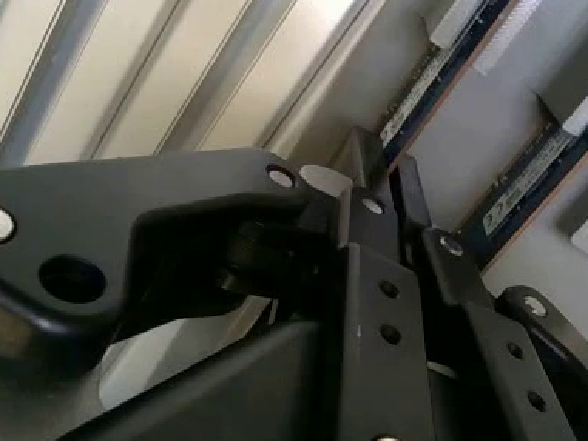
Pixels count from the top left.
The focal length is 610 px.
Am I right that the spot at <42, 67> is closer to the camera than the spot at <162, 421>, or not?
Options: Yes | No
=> No
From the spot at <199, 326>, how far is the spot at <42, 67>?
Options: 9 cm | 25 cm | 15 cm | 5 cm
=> 9 cm
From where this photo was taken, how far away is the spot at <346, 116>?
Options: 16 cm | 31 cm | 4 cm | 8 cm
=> 16 cm
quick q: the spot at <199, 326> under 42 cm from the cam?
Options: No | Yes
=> Yes
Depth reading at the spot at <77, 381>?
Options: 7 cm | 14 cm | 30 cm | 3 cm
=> 7 cm
